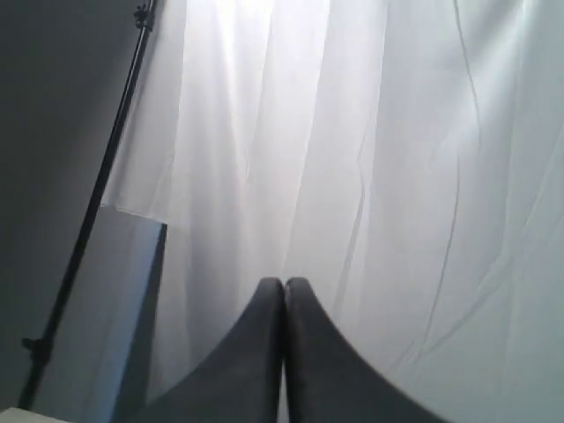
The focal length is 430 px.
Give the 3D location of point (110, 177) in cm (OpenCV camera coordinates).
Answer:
(-31.8, -2.6, 81.2)

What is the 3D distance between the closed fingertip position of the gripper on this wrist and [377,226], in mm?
632

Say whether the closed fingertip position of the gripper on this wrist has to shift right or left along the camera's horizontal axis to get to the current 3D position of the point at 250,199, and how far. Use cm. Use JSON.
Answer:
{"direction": "left", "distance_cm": 5.5}

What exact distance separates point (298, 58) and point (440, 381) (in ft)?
1.93

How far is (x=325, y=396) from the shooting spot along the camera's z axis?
6.5 cm

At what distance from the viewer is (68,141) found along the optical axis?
2.644 feet

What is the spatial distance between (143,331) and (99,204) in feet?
0.87

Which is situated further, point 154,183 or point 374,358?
point 154,183

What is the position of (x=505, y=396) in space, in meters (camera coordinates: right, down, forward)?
(0.361, 0.329, 0.705)

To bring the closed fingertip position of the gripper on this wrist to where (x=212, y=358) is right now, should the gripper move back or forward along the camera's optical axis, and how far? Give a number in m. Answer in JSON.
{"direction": "back", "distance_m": 0.042}

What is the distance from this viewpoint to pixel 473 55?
0.72m

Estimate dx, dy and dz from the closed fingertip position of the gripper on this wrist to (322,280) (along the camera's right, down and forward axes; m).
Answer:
(0.070, 0.120, 0.619)

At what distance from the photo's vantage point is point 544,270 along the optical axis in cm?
70.4

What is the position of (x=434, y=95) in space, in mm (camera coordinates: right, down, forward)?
(254, -159, 724)

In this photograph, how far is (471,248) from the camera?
0.71 meters

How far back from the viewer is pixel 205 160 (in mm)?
798

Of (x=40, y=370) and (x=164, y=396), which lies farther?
(x=40, y=370)

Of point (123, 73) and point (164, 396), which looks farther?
point (123, 73)

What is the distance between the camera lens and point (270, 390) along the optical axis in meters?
0.07

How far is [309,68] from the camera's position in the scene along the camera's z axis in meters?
0.75

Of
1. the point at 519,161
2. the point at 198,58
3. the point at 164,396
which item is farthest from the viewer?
the point at 198,58

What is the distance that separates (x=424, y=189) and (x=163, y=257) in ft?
1.61

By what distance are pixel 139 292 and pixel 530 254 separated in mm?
699

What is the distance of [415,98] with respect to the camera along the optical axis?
28.60 inches

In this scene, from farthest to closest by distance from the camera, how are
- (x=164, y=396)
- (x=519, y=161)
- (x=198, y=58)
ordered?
1. (x=198, y=58)
2. (x=519, y=161)
3. (x=164, y=396)

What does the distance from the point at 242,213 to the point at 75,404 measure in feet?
1.63

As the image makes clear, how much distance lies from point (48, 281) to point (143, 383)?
25.5 cm
